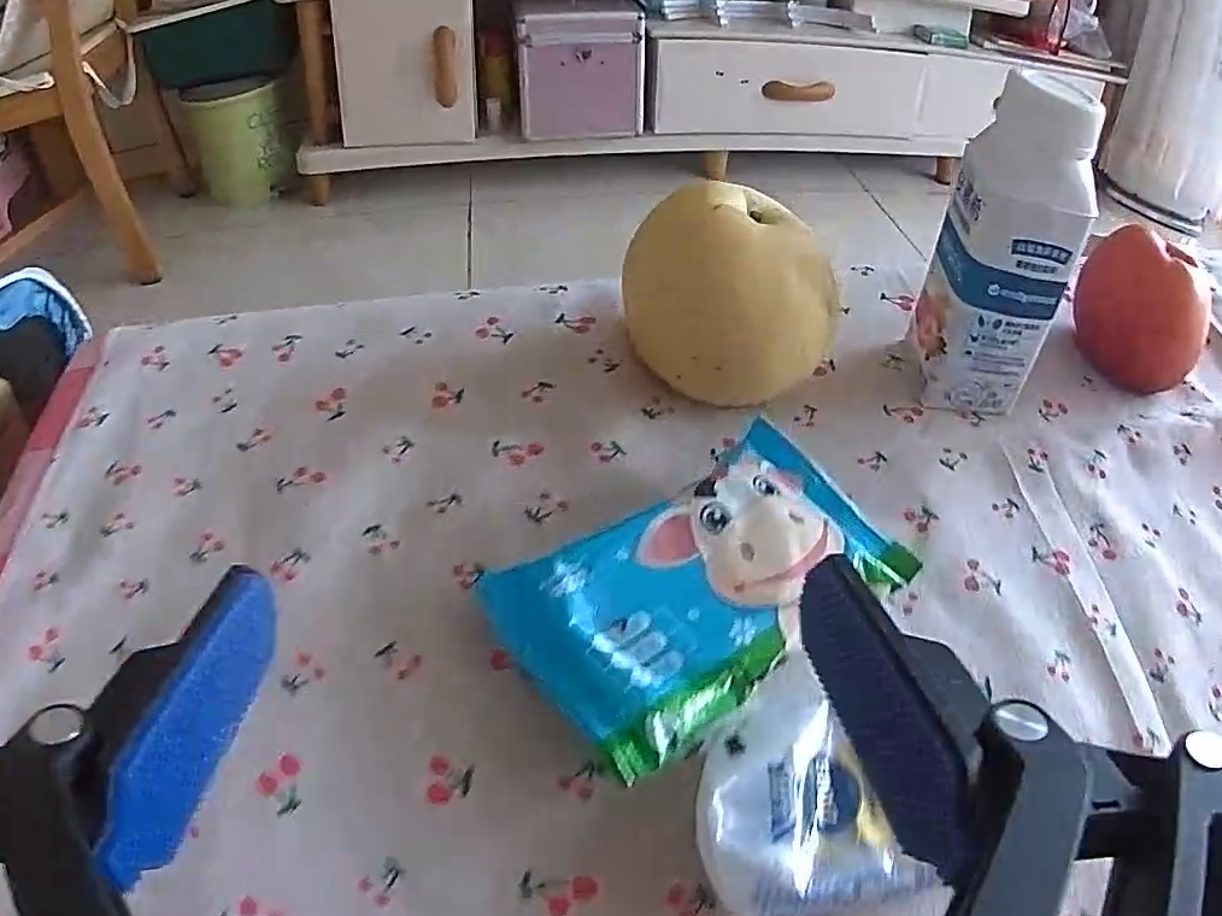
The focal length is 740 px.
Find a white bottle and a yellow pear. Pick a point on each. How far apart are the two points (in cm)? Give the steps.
White bottle: pixel (1012, 260), depth ≈ 22.2 cm
Yellow pear: pixel (729, 297), depth ≈ 23.9 cm
Difference across the image ≈ 10.6 cm
Depth difference = 23.9 - 22.2 = 1.7 cm
Distance = √(difference across the image² + depth difference²) = √(10.6² + 1.7²) = 10.7 cm
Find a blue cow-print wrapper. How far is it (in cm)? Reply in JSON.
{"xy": [669, 598], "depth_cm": 19.1}
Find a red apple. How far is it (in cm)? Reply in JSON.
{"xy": [1139, 309], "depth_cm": 25.1}
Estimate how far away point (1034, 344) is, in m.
0.241
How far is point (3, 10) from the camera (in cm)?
81.8
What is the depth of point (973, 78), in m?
1.224
